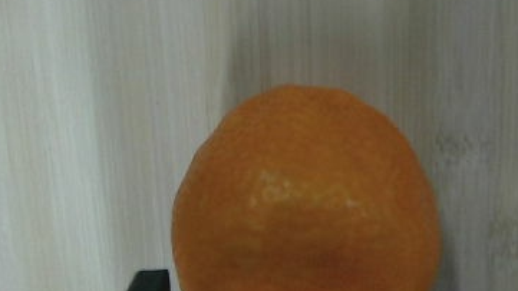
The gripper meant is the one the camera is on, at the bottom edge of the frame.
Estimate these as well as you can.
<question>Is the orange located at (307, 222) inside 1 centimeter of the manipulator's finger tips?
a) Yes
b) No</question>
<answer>b</answer>
